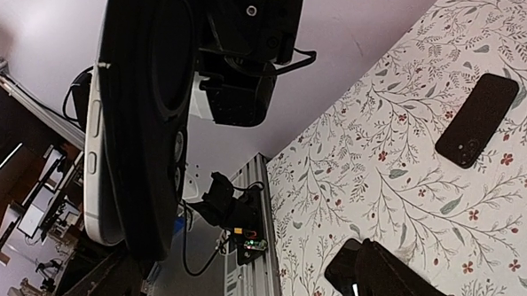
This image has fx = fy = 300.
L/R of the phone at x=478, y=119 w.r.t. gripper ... right
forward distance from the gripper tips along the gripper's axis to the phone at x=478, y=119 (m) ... 0.225
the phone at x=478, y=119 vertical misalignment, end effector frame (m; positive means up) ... -0.063
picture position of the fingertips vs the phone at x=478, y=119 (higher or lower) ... lower
